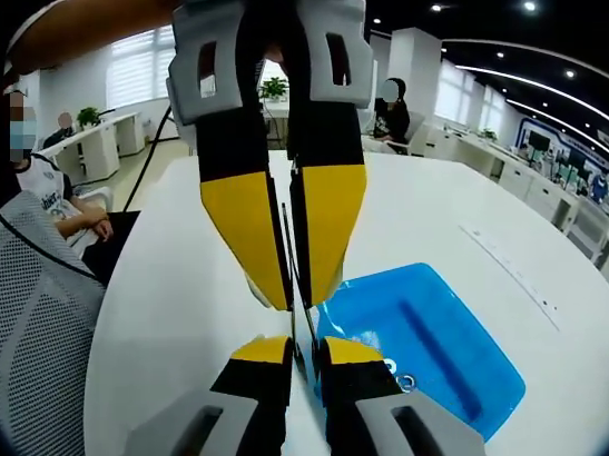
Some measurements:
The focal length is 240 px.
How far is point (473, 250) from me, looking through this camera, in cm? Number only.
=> 32.3
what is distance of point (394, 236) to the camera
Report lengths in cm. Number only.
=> 34.0
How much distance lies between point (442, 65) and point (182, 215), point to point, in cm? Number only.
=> 551.3
